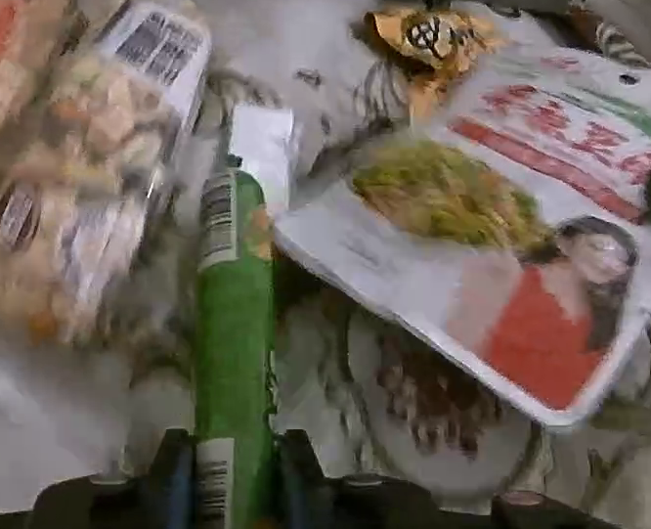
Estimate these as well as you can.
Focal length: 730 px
checking depth order, the long green snack stick @ (233, 305) or the small yellow wrapper @ (434, 40) nearer the camera? Tell me briefly.
=> It's the long green snack stick.
checking depth order, the point at (547, 460) or the point at (458, 70) nearer the camera? Tell me briefly.
=> It's the point at (547, 460).
How far are the small yellow wrapper @ (434, 40) and the long green snack stick @ (233, 305) from each other? Tell me briefly.
=> Estimated: 16.9cm.
I want to know how far the point at (499, 472) is from the camera. Tell me briefly.
=> I'd estimate 18.4cm.
